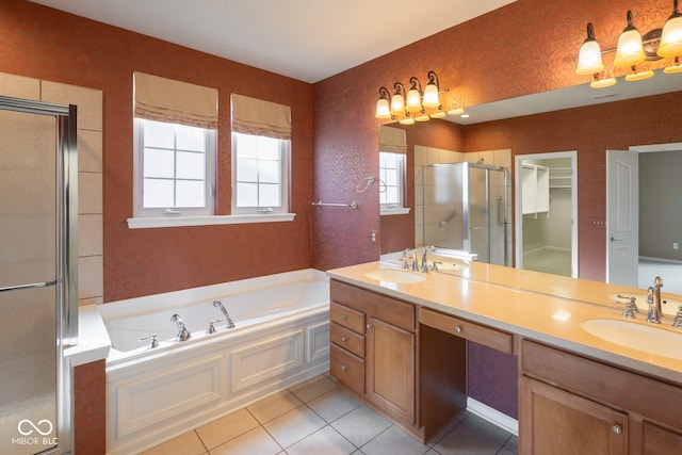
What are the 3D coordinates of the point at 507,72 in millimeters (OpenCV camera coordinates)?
(977, -905, 2000)

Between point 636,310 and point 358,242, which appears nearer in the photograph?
point 636,310

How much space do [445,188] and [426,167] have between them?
0.67 feet

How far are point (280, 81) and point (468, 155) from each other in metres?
1.90

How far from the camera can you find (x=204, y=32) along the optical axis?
2.37 meters

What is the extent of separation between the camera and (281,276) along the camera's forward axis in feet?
10.8

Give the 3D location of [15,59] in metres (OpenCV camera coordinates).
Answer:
(-1.89, -0.98, 1.98)

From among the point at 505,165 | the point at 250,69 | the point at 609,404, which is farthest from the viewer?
the point at 250,69

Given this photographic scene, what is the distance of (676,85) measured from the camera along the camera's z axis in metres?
1.46

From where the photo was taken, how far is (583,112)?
67.5 inches

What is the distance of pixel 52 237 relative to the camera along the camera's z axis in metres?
1.65

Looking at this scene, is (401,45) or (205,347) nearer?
(205,347)

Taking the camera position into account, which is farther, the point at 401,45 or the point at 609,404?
the point at 401,45

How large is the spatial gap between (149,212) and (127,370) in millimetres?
1177

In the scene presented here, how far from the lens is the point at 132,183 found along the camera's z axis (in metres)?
2.42

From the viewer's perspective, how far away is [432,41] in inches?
93.1

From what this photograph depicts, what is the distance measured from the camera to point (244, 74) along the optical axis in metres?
2.93

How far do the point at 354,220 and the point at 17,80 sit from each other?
2399mm

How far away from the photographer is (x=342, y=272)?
7.70 feet

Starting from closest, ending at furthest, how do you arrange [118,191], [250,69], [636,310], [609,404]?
[609,404] < [636,310] < [118,191] < [250,69]

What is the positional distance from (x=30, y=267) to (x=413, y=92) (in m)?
2.42

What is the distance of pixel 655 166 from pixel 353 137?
80.4 inches

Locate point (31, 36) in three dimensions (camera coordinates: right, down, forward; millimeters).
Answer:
(-1837, -1132, 2025)
